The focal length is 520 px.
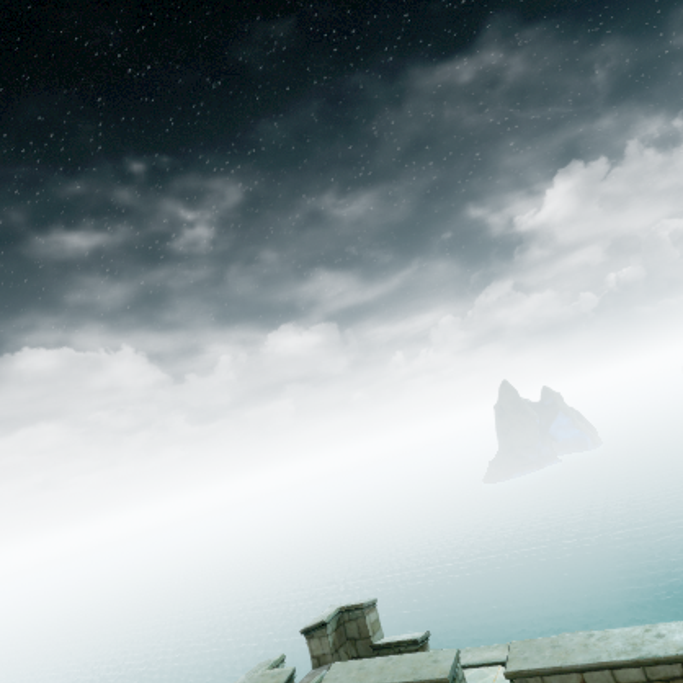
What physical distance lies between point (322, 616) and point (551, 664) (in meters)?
6.18

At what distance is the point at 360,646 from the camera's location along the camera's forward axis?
39.3 feet

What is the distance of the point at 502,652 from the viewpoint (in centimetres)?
1088

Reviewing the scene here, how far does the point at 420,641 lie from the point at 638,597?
297 feet

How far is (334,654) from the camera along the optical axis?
11640 mm

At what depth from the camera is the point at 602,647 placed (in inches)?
274

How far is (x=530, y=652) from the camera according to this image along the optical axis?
7414mm

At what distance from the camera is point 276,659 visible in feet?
33.5

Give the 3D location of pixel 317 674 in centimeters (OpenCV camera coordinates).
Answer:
(-44, 658, 1131)

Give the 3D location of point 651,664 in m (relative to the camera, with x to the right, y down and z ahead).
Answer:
(3.62, 3.70, 6.47)

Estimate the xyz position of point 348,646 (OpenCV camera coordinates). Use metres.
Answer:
(0.19, 6.49, 12.12)

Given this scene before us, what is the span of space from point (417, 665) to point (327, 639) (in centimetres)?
408

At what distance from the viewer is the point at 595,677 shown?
679 cm

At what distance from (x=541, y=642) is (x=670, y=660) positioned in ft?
5.29

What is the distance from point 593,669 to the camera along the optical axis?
266 inches

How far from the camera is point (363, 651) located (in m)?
11.9
